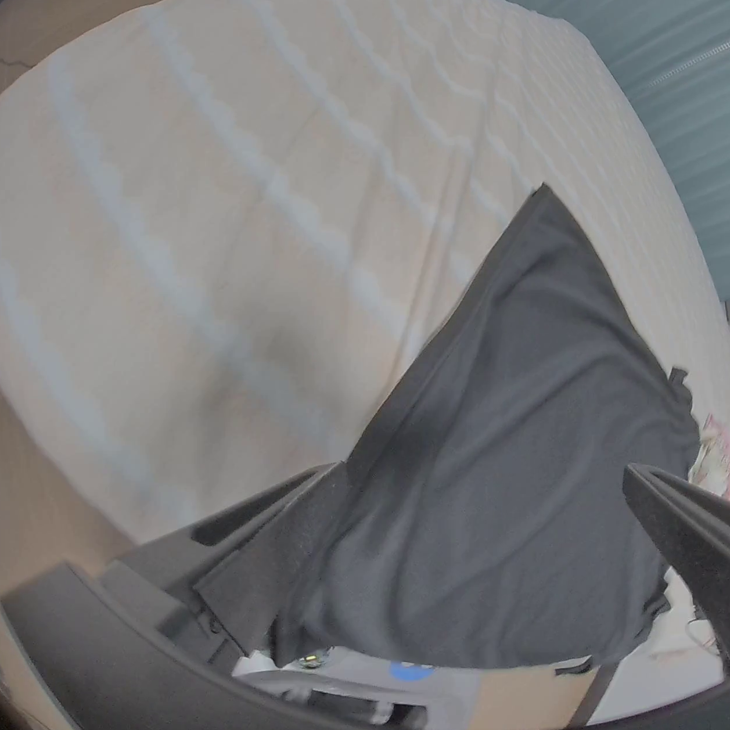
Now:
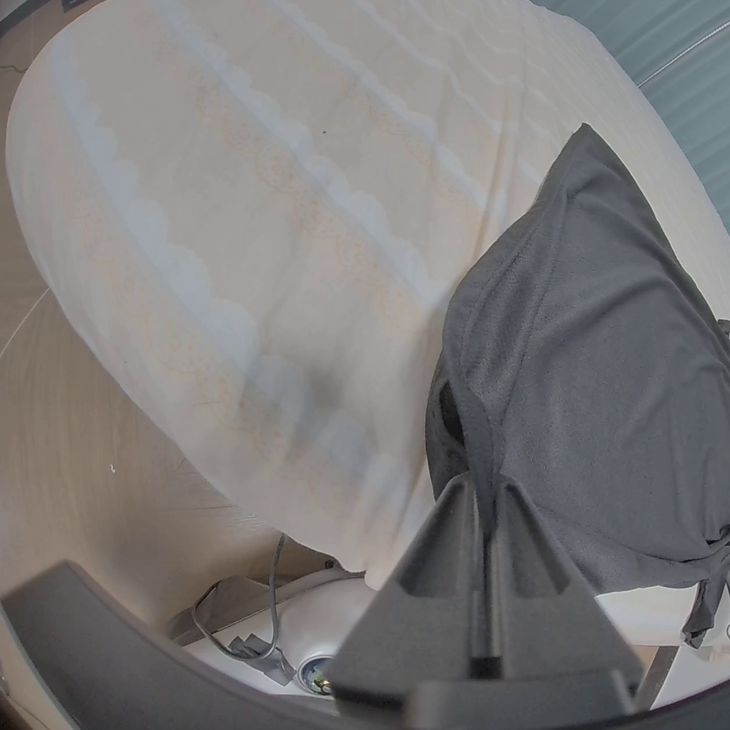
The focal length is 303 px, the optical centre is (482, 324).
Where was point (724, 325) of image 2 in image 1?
[677, 375]
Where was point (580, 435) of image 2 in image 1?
[480, 542]
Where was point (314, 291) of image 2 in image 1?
[233, 467]
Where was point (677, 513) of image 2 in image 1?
[587, 577]
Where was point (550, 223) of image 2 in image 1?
[470, 345]
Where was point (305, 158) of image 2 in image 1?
[206, 326]
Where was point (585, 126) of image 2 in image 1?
[543, 188]
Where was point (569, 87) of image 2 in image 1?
[541, 123]
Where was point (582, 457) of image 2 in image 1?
[481, 558]
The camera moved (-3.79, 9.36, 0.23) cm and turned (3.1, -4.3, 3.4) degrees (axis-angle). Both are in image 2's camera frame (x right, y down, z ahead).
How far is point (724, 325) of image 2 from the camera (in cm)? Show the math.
Match in image 1: (677, 375)
Lens distortion: too large to triangulate
Depth by eye ≈ 44.7 cm
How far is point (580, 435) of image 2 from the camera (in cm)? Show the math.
Match in image 1: (480, 542)
Lens distortion: too large to triangulate
Depth by eye ≈ 17.1 cm
